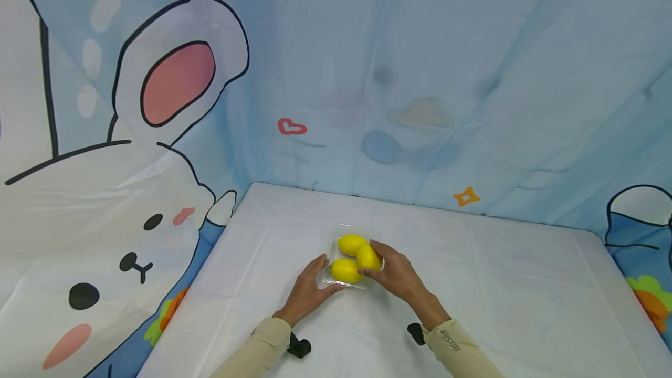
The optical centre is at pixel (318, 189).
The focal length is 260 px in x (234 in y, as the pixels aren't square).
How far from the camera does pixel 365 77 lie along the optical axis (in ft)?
1.610

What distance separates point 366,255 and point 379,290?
4.39 inches

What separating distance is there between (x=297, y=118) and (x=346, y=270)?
39.8 cm

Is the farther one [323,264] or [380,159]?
[380,159]

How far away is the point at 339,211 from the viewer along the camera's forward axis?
76.8 cm

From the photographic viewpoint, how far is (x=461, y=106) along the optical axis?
47.3 cm

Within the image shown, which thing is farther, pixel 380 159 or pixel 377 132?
pixel 380 159

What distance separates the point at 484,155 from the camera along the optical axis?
22.09 inches

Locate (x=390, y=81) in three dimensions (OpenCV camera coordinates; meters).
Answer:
(0.134, -0.222, 0.479)

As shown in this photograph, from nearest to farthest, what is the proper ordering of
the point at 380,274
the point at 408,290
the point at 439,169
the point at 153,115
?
the point at 153,115
the point at 408,290
the point at 380,274
the point at 439,169

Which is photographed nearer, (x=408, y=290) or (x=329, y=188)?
(x=408, y=290)

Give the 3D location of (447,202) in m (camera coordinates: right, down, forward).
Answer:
(0.370, 0.042, 0.739)

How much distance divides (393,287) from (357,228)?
0.238 metres

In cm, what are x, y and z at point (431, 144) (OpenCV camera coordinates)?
(24.9, -10.8, 56.7)

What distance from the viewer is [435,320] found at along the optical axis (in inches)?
16.08

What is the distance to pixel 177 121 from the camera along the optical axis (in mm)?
463

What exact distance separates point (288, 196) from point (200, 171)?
1.043 ft

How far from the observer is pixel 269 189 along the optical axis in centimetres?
83.6

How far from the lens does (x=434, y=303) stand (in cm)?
43.5

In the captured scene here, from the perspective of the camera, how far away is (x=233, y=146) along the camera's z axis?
671 millimetres

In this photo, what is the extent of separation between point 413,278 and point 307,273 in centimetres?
20.9

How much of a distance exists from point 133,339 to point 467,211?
0.853m

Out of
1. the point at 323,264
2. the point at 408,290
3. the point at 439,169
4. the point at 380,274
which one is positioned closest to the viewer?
the point at 408,290
